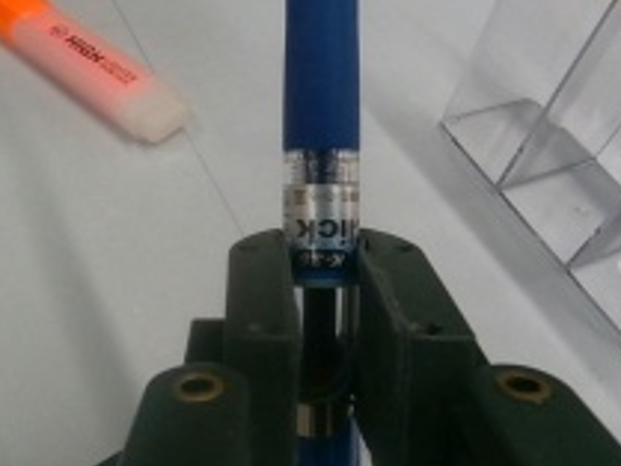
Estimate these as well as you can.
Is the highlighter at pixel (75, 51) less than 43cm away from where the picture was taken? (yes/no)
Yes.
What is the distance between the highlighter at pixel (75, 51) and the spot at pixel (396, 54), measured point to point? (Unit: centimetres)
15cm.
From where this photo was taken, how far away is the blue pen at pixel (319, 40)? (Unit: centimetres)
10cm.
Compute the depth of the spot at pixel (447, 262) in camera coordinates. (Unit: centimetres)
24cm.
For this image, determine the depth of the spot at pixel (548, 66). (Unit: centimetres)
23cm.
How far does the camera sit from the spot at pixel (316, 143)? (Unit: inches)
4in.
